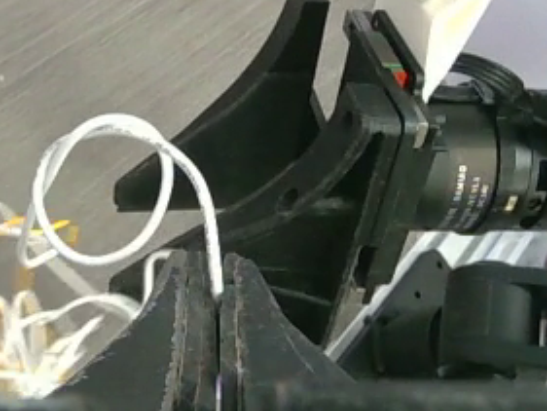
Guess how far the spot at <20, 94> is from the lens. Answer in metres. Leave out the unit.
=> 0.483
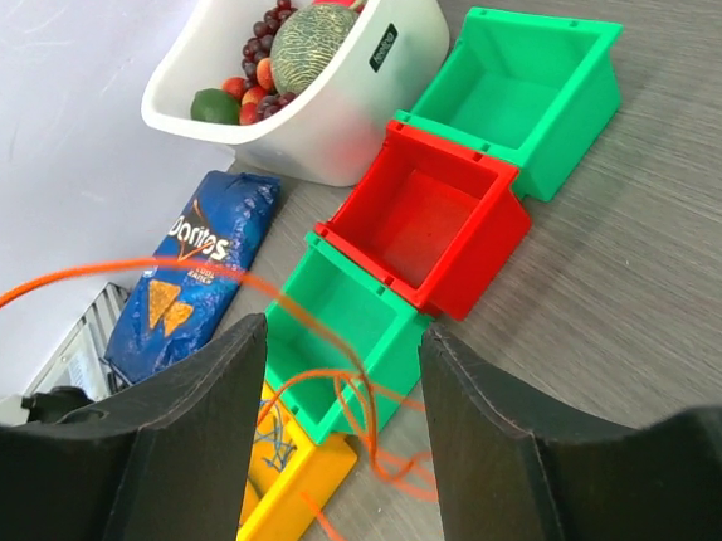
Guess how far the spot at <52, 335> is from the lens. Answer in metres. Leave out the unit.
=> 0.777
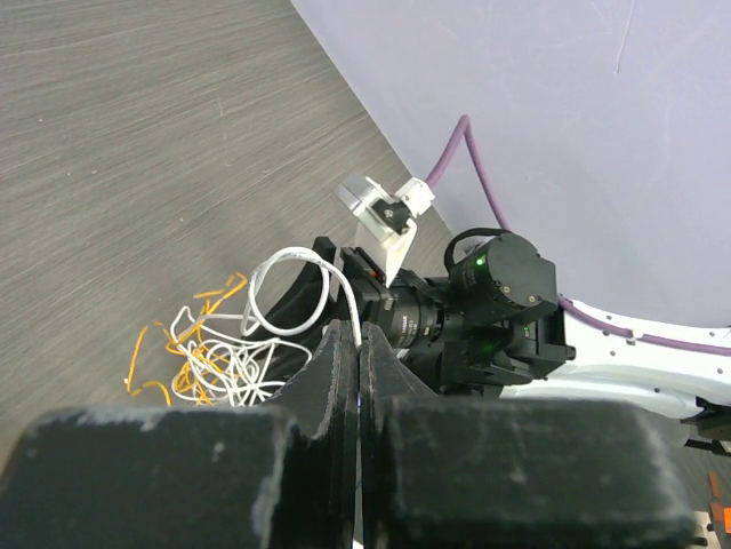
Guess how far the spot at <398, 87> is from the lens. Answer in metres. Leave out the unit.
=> 0.719
